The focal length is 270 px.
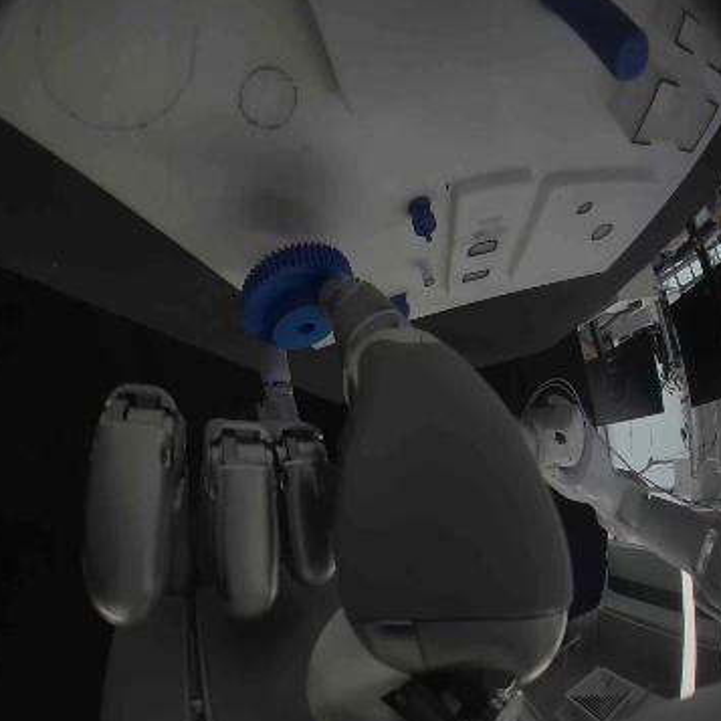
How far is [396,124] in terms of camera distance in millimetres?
109

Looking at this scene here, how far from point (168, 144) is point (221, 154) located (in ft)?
0.08

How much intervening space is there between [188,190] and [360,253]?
0.12 m

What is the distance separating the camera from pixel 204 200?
118 millimetres

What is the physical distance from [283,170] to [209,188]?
38 millimetres

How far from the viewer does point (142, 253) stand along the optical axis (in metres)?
0.13

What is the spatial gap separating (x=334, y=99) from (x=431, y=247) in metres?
0.12

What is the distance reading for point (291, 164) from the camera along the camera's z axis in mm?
117

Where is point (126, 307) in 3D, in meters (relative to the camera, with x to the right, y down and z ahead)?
(-0.187, -0.040, 0.167)

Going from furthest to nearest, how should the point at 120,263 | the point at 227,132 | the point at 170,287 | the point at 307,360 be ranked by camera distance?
the point at 307,360, the point at 170,287, the point at 120,263, the point at 227,132

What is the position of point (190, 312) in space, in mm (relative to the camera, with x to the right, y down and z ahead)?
(-143, -36, 202)

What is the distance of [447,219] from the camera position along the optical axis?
0.17 meters

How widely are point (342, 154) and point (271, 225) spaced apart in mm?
54

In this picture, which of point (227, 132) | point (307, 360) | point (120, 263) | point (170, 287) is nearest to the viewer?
point (227, 132)

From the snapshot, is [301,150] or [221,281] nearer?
[301,150]

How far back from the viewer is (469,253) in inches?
7.79

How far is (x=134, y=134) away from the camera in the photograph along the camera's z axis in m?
0.07

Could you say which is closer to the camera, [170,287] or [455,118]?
[455,118]

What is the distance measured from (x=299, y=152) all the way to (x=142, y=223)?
0.304 feet

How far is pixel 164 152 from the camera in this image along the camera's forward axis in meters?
0.09

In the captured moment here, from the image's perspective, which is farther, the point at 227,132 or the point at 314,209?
the point at 314,209

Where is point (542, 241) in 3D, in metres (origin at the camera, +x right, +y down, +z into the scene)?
(0.152, -0.082, 0.195)

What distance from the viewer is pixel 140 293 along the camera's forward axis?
0.16 metres
